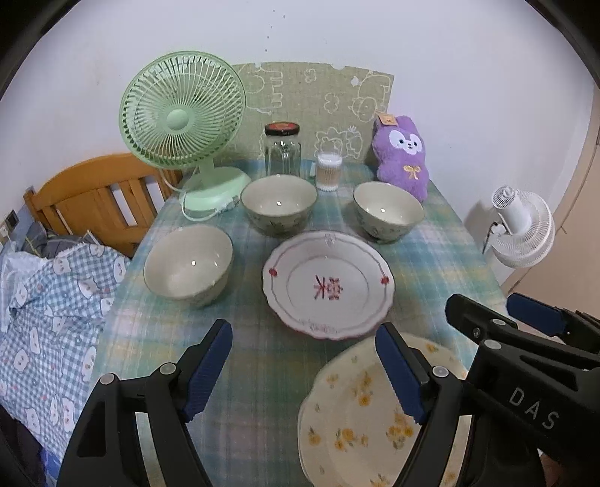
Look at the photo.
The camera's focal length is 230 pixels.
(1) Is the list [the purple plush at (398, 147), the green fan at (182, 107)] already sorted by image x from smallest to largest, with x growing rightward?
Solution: no
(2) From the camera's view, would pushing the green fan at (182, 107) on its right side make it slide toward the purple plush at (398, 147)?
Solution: no
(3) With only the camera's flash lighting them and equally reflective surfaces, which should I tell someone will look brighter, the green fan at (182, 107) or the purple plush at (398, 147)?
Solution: the green fan
